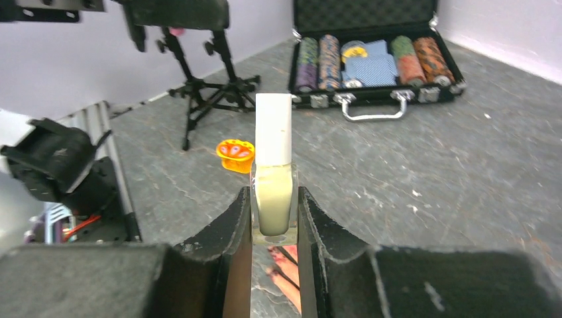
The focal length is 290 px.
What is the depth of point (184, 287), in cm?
4.1
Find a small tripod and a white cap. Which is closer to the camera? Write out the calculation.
Small tripod: at (232, 91), depth ≈ 49.4 cm
White cap: at (274, 104), depth ≈ 12.1 cm
Depths: 12.1 < 49.4
Answer: white cap
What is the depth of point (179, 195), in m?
0.447
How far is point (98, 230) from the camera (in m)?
0.415
